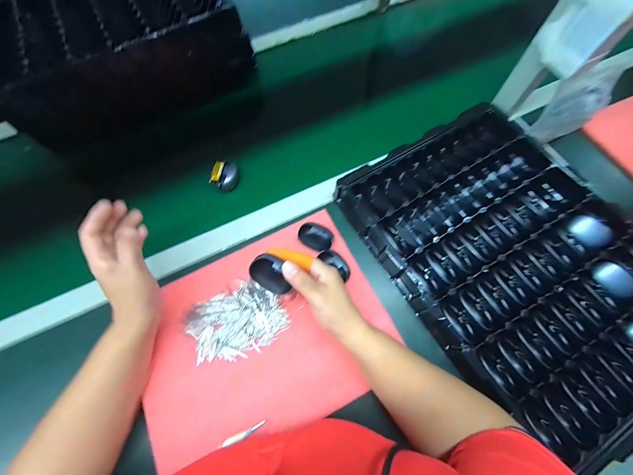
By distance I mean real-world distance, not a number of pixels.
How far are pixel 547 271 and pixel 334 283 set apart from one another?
321 millimetres

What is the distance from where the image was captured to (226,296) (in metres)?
0.403

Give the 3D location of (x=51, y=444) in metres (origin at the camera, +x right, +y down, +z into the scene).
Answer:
(-0.279, 0.217, 0.281)

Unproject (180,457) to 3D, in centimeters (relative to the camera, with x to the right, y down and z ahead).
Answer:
(-15.6, 25.4, 30.9)

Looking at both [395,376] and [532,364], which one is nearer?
[395,376]

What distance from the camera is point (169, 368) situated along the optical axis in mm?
361

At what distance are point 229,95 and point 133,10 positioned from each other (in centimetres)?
21.5

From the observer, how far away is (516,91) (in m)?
0.471

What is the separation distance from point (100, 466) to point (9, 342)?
10.18 inches

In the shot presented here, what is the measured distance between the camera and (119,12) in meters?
0.532

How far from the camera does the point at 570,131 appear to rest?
495mm

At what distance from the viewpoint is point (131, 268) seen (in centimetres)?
32.9

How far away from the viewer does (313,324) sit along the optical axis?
384 mm

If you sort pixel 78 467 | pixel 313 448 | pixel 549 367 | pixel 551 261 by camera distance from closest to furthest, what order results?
1. pixel 313 448
2. pixel 78 467
3. pixel 549 367
4. pixel 551 261

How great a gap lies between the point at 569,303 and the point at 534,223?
0.397 ft

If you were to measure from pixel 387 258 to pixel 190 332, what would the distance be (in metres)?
0.310

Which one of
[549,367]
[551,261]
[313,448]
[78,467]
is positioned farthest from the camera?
[551,261]

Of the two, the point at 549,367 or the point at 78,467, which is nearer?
the point at 78,467

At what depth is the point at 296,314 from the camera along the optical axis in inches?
15.33

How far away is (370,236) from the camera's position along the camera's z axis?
0.432 meters

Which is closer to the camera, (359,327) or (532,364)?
(359,327)

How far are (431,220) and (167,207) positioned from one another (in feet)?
1.743

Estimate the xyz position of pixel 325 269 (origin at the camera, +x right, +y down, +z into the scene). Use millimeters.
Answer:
(11, 39, 330)
